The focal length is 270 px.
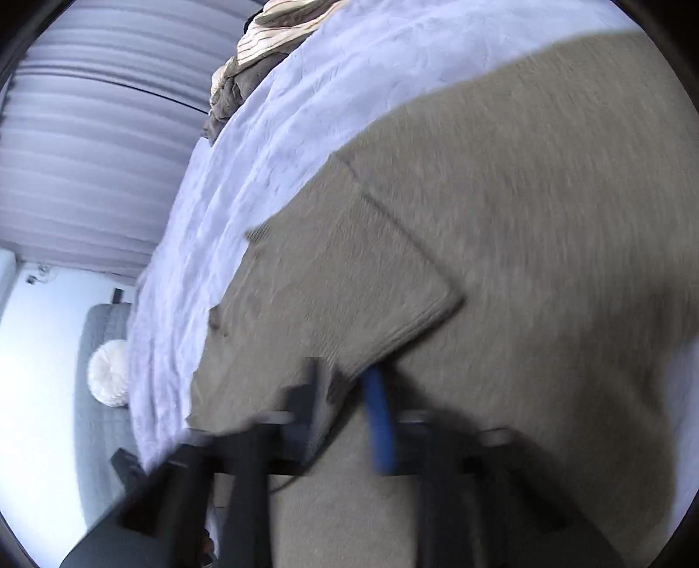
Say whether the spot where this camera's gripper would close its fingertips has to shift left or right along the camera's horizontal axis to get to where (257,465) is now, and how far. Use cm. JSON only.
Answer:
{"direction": "left", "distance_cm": 2.4}

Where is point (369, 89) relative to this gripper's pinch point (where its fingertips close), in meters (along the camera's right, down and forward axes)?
(0.018, -0.184, 0.018)

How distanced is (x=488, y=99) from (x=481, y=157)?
0.04 metres

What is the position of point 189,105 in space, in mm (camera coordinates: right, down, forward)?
(-866, -1090, 1039)

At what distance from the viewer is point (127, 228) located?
1.39 m

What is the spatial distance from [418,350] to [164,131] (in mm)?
1747

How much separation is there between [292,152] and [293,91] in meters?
0.10

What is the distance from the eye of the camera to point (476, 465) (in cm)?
5.9

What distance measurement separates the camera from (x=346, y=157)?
0.15 metres

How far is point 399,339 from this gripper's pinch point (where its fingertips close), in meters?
0.04

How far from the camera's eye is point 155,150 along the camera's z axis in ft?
3.71

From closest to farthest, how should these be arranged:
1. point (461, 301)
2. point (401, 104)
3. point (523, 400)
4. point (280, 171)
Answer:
1. point (523, 400)
2. point (461, 301)
3. point (401, 104)
4. point (280, 171)

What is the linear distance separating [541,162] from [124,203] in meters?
2.00

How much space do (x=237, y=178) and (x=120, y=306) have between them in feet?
5.59

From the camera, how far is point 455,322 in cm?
9.9

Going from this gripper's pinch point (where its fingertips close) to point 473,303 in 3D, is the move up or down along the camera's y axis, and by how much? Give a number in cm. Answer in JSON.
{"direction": "up", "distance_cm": 3.4}

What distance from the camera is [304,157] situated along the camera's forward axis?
19.3cm

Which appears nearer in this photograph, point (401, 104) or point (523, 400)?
point (523, 400)

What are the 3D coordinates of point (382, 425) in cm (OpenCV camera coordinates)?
(1.3, 4.1, 8.0)

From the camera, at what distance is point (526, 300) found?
0.08 metres

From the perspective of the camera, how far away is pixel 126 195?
1219 mm

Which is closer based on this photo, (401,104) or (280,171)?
(401,104)

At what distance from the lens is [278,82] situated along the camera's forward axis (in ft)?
0.94

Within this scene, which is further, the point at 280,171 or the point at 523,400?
the point at 280,171

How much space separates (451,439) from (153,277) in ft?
4.79

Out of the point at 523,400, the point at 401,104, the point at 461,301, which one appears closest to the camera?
the point at 523,400

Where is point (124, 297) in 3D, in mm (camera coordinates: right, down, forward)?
(-1731, -11, 1621)
